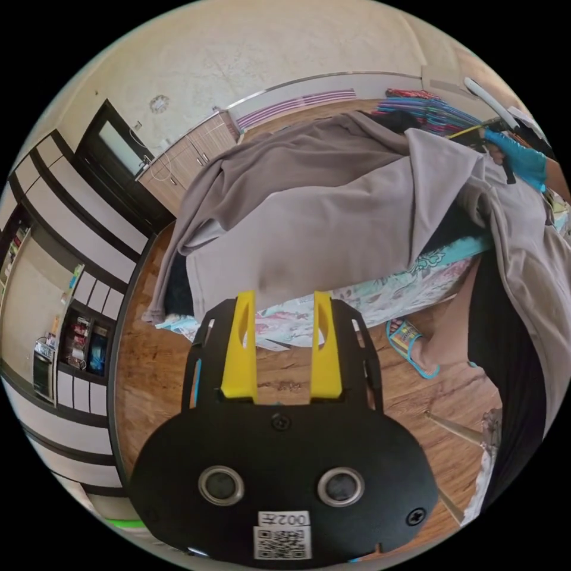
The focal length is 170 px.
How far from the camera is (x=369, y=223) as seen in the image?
153 mm

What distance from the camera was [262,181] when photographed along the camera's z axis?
9.82 inches

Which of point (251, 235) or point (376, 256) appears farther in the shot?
point (251, 235)

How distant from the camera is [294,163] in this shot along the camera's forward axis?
0.836ft

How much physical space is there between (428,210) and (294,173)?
0.202 metres

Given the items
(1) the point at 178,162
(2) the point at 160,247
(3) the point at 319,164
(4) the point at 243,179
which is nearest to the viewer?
(3) the point at 319,164

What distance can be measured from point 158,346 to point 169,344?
177 millimetres

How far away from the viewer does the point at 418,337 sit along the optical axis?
0.482 m

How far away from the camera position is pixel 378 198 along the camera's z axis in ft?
0.468

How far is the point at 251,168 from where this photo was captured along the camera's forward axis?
334mm

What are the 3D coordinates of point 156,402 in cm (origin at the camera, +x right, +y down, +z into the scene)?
(-95.9, 82.6, 82.3)

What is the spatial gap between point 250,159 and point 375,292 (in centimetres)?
43.1

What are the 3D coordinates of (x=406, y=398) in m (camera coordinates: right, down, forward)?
(0.441, 0.405, 0.450)

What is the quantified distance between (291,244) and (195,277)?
0.453ft

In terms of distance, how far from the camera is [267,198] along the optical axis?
7.34 inches

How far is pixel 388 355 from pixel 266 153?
30.81 inches

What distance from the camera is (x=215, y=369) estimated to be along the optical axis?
66 mm

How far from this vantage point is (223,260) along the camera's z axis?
0.206m

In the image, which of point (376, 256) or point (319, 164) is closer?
point (376, 256)

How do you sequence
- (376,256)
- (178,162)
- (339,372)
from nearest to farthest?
1. (339,372)
2. (376,256)
3. (178,162)

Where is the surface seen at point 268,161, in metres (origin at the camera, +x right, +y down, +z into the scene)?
(-0.042, -0.275, 0.298)

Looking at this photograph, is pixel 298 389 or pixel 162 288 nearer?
pixel 162 288

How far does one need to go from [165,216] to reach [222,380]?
3.006m
